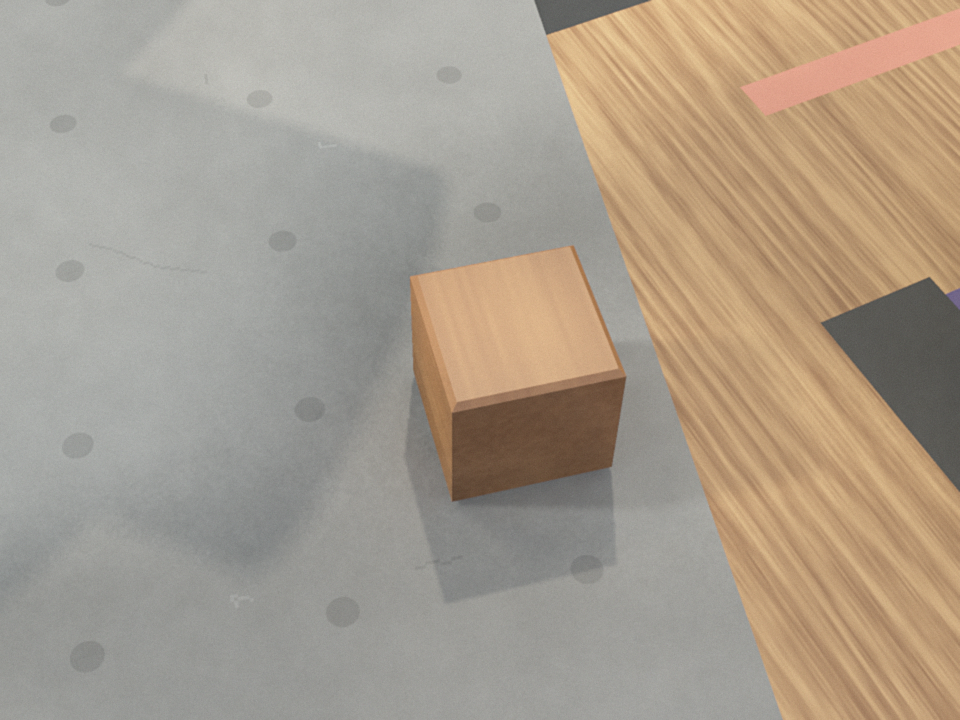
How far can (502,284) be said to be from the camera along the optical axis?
0.959 ft

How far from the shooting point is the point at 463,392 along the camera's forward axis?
0.28m

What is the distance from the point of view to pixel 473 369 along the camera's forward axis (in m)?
0.28

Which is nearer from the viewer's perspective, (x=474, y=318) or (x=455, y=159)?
(x=474, y=318)

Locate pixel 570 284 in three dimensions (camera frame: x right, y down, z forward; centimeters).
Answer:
(1.8, -1.5, 29.2)

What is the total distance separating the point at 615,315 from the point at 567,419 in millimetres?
52

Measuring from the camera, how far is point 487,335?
0.933 feet

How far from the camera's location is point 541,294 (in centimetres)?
29.1

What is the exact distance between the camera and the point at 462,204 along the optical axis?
13.88 inches

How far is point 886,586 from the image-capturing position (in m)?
0.29

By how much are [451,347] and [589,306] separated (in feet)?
0.10

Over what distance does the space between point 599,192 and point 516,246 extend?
0.03 metres

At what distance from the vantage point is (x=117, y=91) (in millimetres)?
375

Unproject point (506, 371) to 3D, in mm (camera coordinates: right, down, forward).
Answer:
(5, 2, 279)

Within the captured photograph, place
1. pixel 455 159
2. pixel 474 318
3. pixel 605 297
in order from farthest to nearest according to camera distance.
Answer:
1. pixel 455 159
2. pixel 605 297
3. pixel 474 318

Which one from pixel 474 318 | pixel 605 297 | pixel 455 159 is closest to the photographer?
pixel 474 318

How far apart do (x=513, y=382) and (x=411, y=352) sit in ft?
0.17

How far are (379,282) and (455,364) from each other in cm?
6.3

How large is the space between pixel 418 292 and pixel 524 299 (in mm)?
21

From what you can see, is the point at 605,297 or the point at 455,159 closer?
the point at 605,297

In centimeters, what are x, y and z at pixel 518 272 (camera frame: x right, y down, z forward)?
(0.8, -1.8, 29.4)

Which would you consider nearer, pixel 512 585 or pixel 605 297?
pixel 512 585

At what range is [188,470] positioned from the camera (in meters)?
0.31
